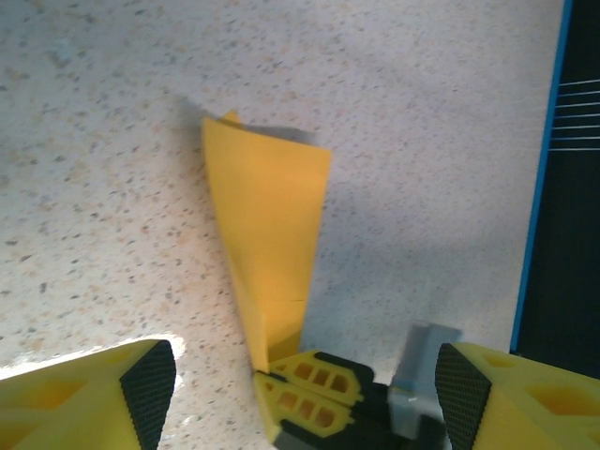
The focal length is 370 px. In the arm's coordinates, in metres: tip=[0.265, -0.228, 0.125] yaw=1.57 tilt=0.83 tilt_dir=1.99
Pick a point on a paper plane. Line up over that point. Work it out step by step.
Paper plane: pixel (267, 211)
Going straight down, the gripper lands at: (137, 267)
Gap right in the image ≈ 0.072 m
Gap up in the image ≈ 0.021 m
Image right, in the arm's axes = (cos(yaw), sin(yaw)) = (cos(1.57), sin(1.57)) = (0.001, 1.000)
Image up, in the arm's axes = (-sin(yaw), cos(yaw)) = (-1.000, 0.001)
Move = gap right × image right + gap up × image up = 0.072 × (0.001, 1.000) + 0.021 × (-1.000, 0.001) = (-0.021, 0.072) m
Target = tip + move = (0.265, -0.228) + (-0.021, 0.072) = (0.244, -0.156) m
Distance to move = √((-0.021)² + 0.072²) = 0.075 m
Lined up before moving (within 0.02 m)? 0.075 ≥ 0.02, so no
